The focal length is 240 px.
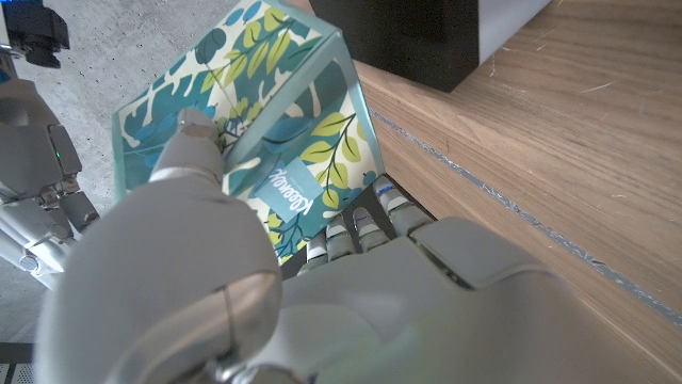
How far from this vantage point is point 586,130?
0.173 m

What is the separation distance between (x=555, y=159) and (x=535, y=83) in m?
0.069

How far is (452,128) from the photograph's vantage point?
30.8cm

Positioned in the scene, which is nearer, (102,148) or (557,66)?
(557,66)

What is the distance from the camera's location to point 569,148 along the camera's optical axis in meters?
0.191

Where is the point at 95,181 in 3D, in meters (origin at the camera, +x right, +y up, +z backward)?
(-0.891, 0.053, -0.884)

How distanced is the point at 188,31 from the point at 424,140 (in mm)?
826

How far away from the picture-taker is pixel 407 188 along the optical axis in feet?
2.144

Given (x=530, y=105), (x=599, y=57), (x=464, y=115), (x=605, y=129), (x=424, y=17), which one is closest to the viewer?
(x=424, y=17)

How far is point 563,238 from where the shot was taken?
26.4 centimetres

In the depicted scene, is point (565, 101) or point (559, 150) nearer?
point (565, 101)

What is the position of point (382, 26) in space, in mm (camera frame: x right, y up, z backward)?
(29, 100, -151)

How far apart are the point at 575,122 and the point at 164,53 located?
3.325ft

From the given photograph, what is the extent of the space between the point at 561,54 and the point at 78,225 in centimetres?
42.6

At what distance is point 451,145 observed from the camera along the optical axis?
0.336 metres

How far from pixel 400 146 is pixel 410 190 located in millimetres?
172

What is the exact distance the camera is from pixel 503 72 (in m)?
0.198

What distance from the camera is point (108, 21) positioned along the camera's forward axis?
67.7cm

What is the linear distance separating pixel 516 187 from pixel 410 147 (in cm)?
21.0

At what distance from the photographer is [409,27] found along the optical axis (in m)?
0.133

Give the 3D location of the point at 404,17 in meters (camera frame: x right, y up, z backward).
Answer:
(0.038, 0.091, -0.131)

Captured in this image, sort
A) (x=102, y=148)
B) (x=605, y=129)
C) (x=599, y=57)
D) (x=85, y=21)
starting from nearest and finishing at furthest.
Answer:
(x=599, y=57) → (x=605, y=129) → (x=85, y=21) → (x=102, y=148)
